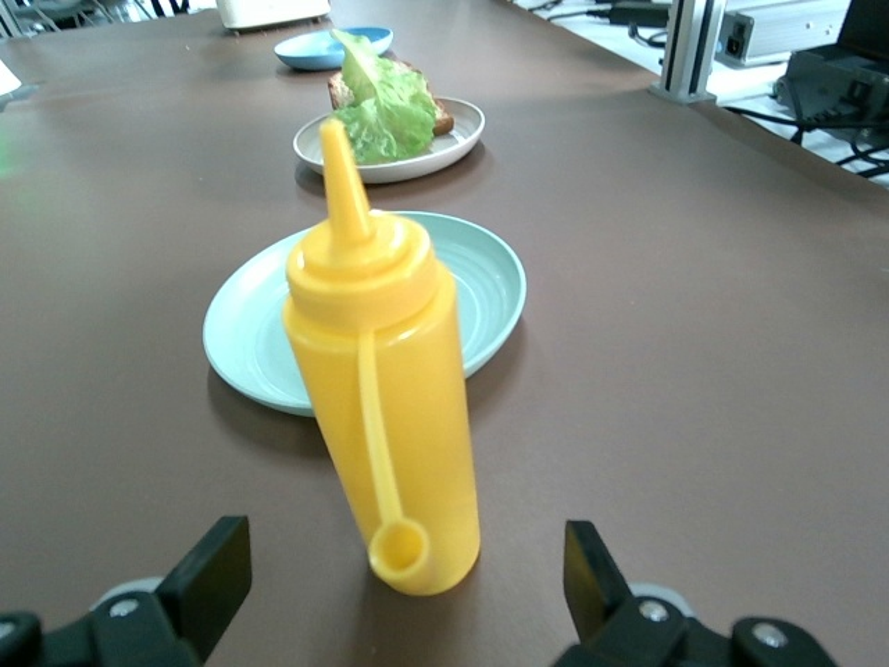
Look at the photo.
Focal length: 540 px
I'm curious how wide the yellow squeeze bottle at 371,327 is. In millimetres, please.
Close to 43 millimetres.
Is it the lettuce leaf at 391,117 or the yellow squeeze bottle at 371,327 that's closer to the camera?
The yellow squeeze bottle, by the look of it.
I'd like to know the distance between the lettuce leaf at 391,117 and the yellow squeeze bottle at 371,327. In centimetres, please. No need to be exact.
My estimate is 47 centimetres.
